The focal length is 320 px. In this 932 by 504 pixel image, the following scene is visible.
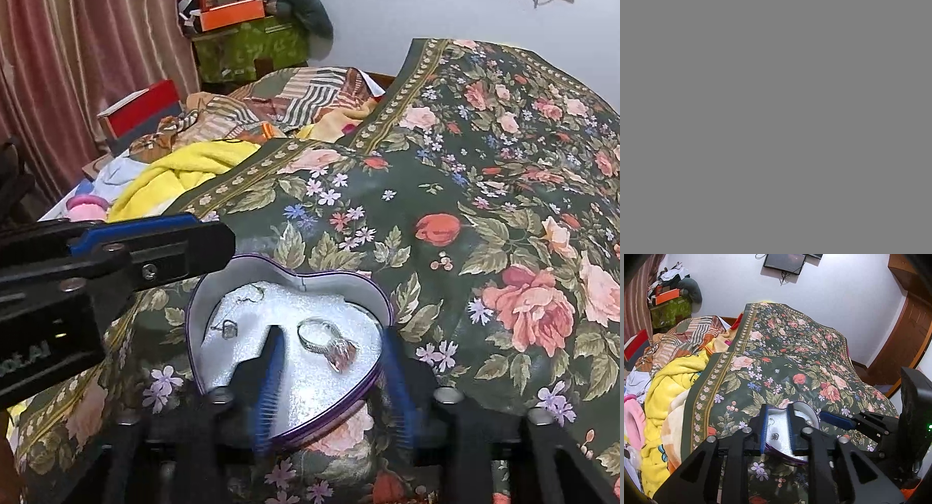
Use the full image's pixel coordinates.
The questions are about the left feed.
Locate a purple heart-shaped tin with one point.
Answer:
(380,309)

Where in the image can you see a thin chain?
[252,296]

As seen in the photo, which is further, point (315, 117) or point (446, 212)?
point (315, 117)

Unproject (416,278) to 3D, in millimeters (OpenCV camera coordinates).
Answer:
(62, 15, 177)

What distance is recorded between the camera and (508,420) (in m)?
0.061

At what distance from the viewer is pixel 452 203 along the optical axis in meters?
0.197

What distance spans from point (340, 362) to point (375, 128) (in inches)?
14.48

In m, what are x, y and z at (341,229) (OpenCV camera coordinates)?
(0.021, -0.015, 0.214)

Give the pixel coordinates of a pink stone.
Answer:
(343, 356)

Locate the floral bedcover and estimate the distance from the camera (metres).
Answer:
(545,205), 0.195 metres

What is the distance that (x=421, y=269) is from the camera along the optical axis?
17.9 centimetres

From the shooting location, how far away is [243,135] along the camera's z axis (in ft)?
2.206

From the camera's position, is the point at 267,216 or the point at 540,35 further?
the point at 540,35

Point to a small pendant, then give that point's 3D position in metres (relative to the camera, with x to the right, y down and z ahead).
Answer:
(230, 329), at (-0.040, 0.038, 0.151)

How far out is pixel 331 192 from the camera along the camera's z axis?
23.4cm

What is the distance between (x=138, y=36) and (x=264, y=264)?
167.1cm

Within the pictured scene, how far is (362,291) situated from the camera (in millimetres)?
151

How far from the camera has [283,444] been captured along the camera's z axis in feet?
0.357

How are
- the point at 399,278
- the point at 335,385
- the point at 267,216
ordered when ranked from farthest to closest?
the point at 267,216
the point at 399,278
the point at 335,385

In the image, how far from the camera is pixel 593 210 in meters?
0.229

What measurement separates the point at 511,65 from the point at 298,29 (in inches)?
48.42

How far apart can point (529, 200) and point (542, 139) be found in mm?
282
